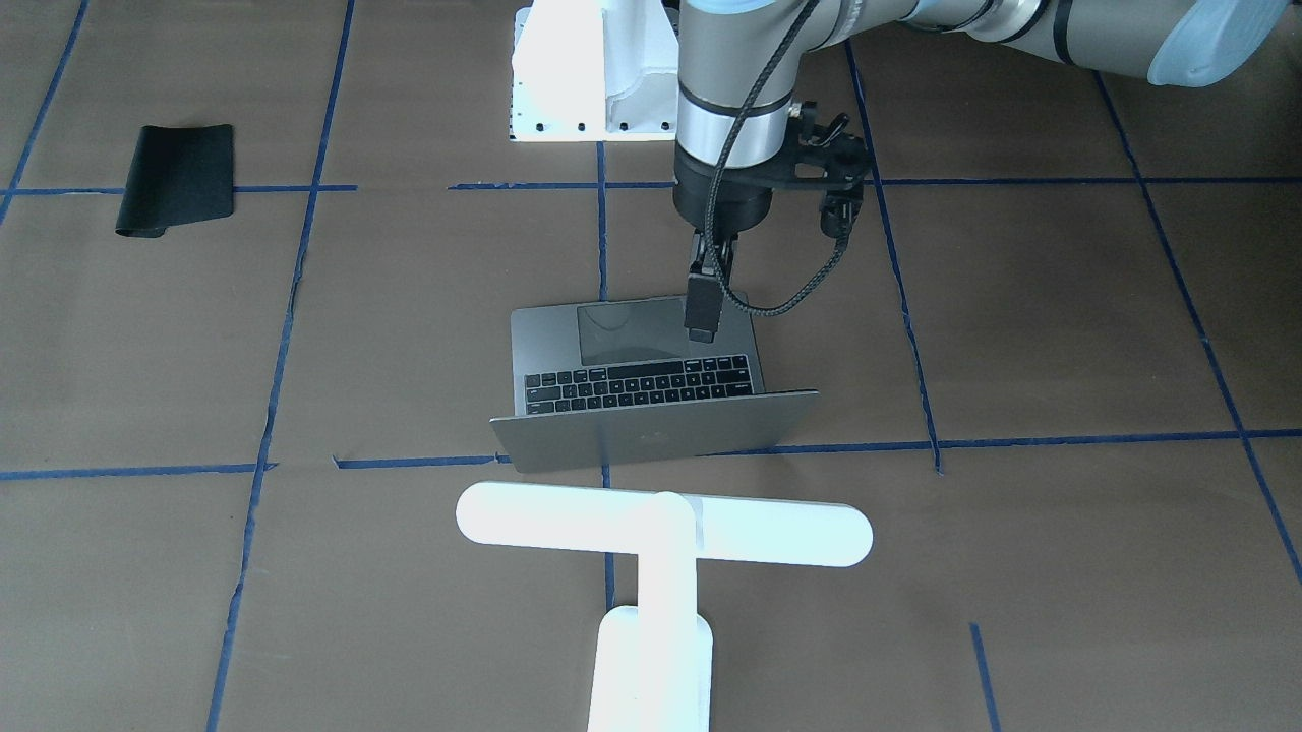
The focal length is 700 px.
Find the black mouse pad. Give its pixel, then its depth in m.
(178, 175), 0.970 m
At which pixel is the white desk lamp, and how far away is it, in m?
(652, 668), 0.422 m
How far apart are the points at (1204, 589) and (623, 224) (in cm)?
82.8
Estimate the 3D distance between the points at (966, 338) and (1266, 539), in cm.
40.6
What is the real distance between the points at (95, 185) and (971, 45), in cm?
132.2
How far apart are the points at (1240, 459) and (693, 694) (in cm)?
84.8
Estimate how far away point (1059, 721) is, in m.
0.741
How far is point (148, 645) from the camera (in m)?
0.733
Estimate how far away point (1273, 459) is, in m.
0.878
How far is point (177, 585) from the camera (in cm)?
75.5
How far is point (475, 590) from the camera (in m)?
0.768
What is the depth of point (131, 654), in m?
0.726
